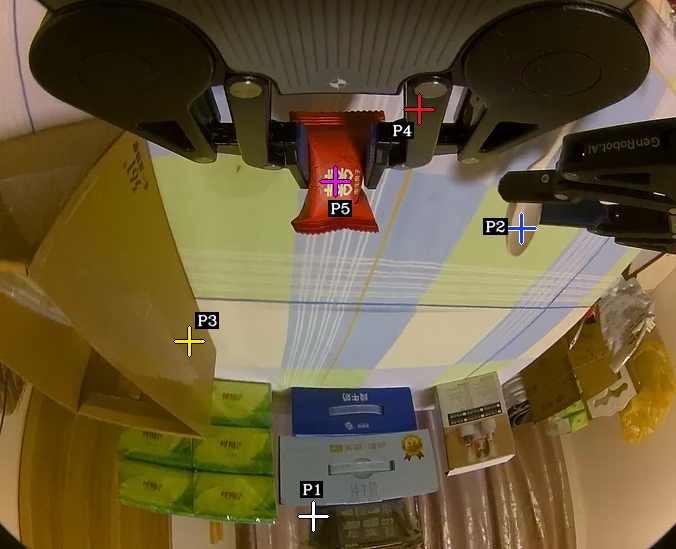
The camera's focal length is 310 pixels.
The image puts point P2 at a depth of seven inches.
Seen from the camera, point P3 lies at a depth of eleven inches.
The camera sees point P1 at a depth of sixteen inches.
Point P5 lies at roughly five inches from the camera.
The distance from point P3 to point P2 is twelve inches.
